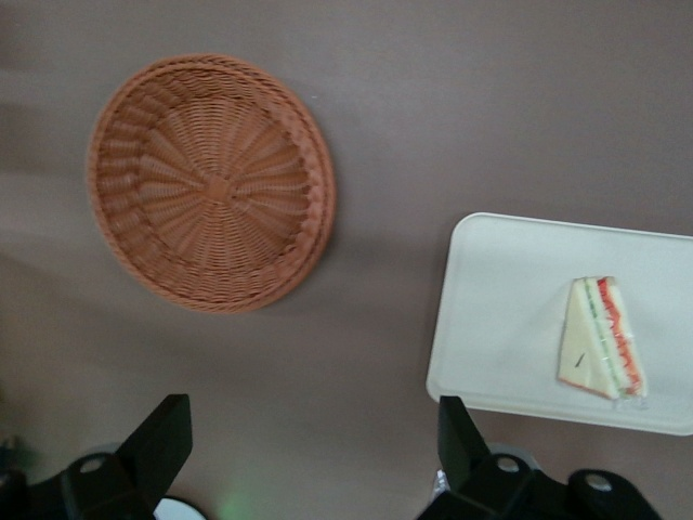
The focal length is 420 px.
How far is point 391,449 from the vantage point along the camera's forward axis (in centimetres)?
61.1

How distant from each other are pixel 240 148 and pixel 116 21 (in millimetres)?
206

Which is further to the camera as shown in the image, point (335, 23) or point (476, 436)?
point (335, 23)

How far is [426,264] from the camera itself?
21.11 inches

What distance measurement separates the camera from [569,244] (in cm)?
51.4

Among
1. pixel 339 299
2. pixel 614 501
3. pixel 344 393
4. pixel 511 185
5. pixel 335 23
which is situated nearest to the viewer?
pixel 614 501

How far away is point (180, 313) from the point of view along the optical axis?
58.1 cm

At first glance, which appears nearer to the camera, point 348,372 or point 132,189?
point 132,189

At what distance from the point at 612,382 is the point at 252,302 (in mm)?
412

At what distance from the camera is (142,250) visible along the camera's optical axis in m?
0.525

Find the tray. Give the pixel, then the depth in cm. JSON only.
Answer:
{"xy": [510, 314], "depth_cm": 54.3}

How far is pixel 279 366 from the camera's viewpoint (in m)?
0.590

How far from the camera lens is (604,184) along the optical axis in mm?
495

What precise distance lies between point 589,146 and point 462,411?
0.467 m

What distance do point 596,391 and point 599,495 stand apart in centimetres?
45.1

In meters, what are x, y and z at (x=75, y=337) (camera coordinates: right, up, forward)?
(-0.397, -0.104, 0.604)

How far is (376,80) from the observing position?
485 millimetres

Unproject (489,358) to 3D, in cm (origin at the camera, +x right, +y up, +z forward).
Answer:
(18.8, -12.3, 56.0)
